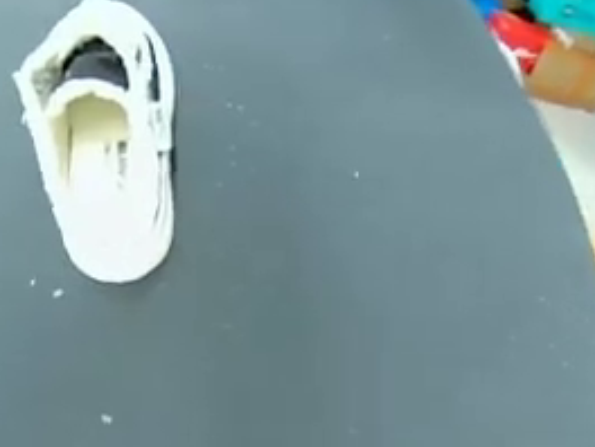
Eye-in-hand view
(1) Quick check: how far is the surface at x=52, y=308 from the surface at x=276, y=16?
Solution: The segment joining the surface at x=52, y=308 and the surface at x=276, y=16 has a length of 359 millimeters.
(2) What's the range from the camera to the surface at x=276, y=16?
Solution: The depth of the surface at x=276, y=16 is 465 millimeters.
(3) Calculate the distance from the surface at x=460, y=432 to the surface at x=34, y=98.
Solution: The surface at x=34, y=98 lies at a distance from the surface at x=460, y=432 of about 366 millimeters.
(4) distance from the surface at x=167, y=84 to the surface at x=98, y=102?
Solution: As the crow flies, the surface at x=167, y=84 to the surface at x=98, y=102 is 62 millimeters.
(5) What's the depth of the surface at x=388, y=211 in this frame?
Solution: From the look of it, the surface at x=388, y=211 is 375 millimeters from the camera.
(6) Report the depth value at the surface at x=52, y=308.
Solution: The estimated depth of the surface at x=52, y=308 from the camera is 295 millimeters.
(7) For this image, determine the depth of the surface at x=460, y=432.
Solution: The surface at x=460, y=432 sits 306 millimeters from the camera.
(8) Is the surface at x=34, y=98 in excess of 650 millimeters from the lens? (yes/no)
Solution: No
